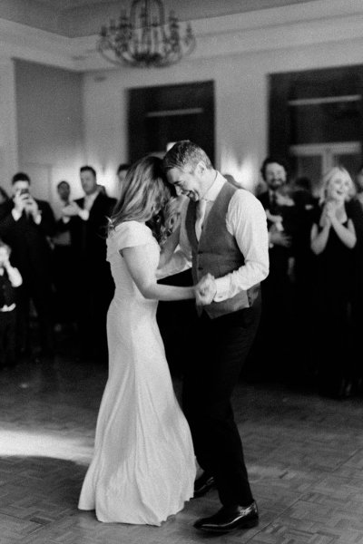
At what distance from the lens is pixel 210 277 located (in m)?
2.70

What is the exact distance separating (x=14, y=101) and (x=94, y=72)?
157 centimetres

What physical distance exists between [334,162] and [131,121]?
2901mm

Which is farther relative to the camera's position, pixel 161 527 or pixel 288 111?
pixel 288 111

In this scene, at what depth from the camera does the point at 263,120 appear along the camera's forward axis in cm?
962

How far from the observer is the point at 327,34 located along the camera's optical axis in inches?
344

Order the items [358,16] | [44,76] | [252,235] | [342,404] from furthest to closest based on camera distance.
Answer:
[44,76] → [358,16] → [342,404] → [252,235]

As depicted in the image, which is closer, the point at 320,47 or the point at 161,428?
the point at 161,428

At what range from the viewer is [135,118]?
34.7ft

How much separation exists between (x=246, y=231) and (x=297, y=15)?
646 centimetres

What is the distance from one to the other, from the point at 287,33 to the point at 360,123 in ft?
4.42

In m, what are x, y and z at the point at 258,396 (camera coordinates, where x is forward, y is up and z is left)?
(5.10, -0.82, -0.50)

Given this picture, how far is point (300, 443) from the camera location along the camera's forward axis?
4.07 meters

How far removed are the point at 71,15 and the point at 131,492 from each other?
8.01 metres

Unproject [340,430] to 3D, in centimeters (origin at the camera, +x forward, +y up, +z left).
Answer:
(430, -88, -88)

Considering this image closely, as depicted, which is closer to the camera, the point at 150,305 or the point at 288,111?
the point at 150,305

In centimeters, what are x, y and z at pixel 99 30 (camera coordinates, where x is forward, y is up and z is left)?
(975, 304, 103)

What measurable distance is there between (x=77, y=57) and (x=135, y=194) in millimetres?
7795

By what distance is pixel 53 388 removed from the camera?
541cm

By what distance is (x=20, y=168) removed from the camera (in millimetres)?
9758

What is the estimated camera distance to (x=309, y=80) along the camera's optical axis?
9.27m

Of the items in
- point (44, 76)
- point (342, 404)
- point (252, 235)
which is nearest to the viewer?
point (252, 235)

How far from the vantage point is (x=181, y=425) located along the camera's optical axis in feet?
10.4
